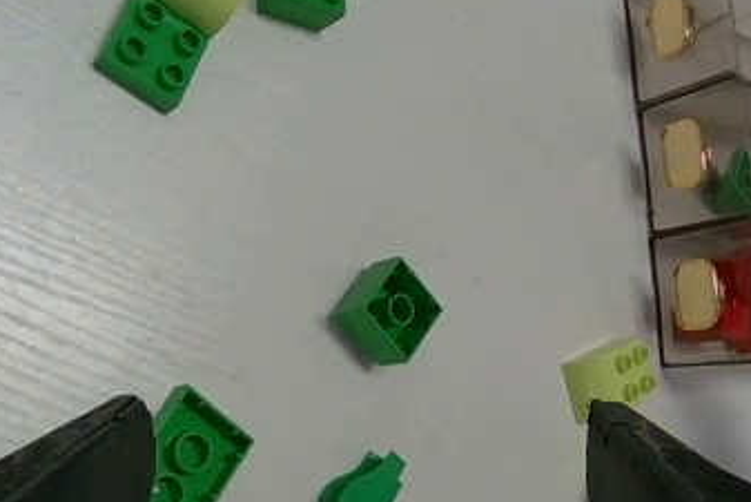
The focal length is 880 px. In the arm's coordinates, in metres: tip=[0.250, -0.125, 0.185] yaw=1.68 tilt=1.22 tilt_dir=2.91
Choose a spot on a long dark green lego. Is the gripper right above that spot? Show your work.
Long dark green lego: pixel (203, 447)
Going straight down, the gripper lands at: (11, 454)
Gap right in the picture: about 0.051 m
Gap up in the picture: about 0.003 m
Picture right, in the arm's axes = (cos(yaw), sin(yaw)) = (cos(1.68), sin(1.68)) = (-0.109, 0.994)
Picture up, in the arm's axes = (-sin(yaw), cos(yaw)) = (-0.994, -0.109)
Move = gap right * picture right + gap up * picture up = 0.051 * (-0.109, 0.994) + 0.003 * (-0.994, -0.109) = (-0.009, 0.050) m
Goal = tip + move = (0.250, -0.125) + (-0.009, 0.050) = (0.241, -0.075) m
Distance to move = sqrt((-0.009)^2 + 0.050^2) = 0.051 m
Lined up (within 0.02 m)? 0.051 >= 0.02, so no
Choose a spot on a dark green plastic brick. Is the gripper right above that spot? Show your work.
Dark green plastic brick: pixel (150, 54)
Going straight down, the gripper lands at: (11, 454)
Gap right in the picture: about 0.030 m
Gap up in the picture: about 0.142 m
Picture right, in the arm's axes = (cos(yaw), sin(yaw)) = (cos(1.68), sin(1.68)) = (-0.109, 0.994)
Picture up, in the arm's axes = (-sin(yaw), cos(yaw)) = (-0.994, -0.109)
Move = gap right * picture right + gap up * picture up = 0.030 * (-0.109, 0.994) + 0.142 * (-0.994, -0.109) = (-0.144, 0.014) m
Goal = tip + move = (0.250, -0.125) + (-0.144, 0.014) = (0.106, -0.111) m
Distance to move = sqrt((-0.144)^2 + 0.014^2) = 0.145 m
Lined up (within 0.02 m)? 0.145 >= 0.02, so no
